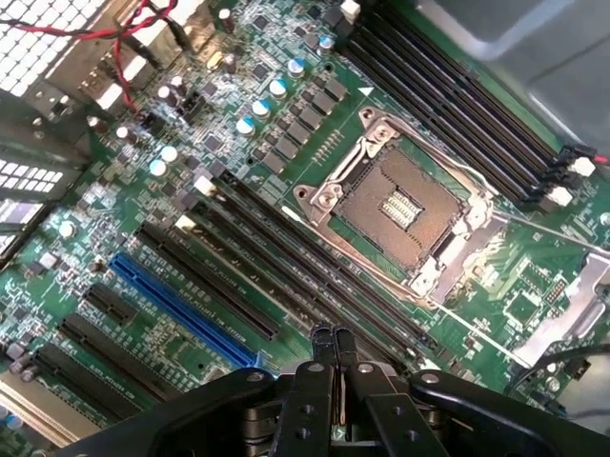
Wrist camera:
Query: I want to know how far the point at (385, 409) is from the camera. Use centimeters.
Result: Approximately 8 centimeters
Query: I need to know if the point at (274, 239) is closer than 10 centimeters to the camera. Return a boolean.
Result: False
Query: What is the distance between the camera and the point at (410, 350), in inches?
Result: Approximately 8 inches
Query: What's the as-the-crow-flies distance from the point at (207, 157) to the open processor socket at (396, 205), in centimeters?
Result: Approximately 11 centimeters
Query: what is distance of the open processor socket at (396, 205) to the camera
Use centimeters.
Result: Approximately 21 centimeters
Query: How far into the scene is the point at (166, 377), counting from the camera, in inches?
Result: Approximately 8 inches
